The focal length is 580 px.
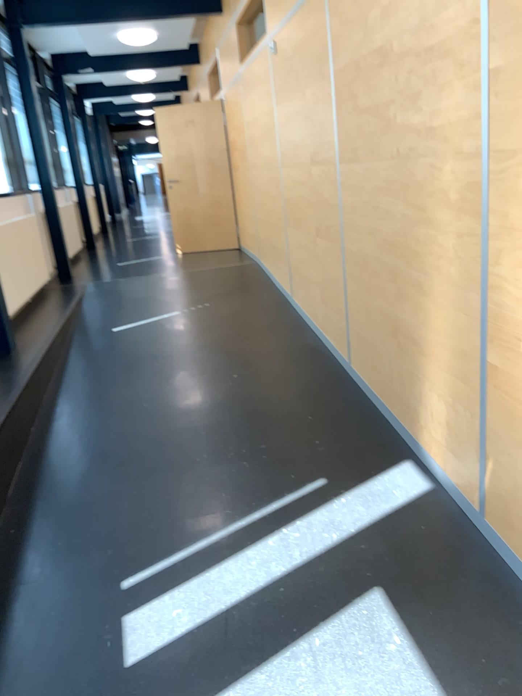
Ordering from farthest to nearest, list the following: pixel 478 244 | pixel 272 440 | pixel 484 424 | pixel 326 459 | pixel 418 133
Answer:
pixel 272 440 → pixel 326 459 → pixel 418 133 → pixel 484 424 → pixel 478 244

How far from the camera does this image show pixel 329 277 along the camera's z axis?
155 inches

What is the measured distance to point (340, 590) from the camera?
2.14m

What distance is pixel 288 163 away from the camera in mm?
4516

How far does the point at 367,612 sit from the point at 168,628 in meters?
0.70

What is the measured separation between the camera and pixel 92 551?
245cm

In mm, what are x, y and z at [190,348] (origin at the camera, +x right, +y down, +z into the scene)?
(-545, 60, 4574)

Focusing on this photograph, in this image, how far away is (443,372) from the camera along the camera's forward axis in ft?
8.17

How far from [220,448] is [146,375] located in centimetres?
120

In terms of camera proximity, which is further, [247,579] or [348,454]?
[348,454]

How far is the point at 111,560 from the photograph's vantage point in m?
2.40

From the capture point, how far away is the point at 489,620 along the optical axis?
6.42ft

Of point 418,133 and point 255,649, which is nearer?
point 255,649

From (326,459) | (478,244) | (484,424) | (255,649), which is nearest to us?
(255,649)

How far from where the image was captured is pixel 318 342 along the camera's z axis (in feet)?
14.7

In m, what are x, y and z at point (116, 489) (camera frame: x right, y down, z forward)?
(-0.70, 0.73, 2.86)

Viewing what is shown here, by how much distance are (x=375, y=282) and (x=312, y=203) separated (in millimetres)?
1205

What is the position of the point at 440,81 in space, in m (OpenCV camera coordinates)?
(0.67, -0.96, 2.16)

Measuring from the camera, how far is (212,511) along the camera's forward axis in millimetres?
2646

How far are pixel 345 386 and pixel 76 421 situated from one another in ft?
5.54

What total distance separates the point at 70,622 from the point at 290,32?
3.76 metres

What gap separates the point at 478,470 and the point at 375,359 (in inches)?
44.3

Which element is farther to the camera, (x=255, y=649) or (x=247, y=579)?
(x=247, y=579)
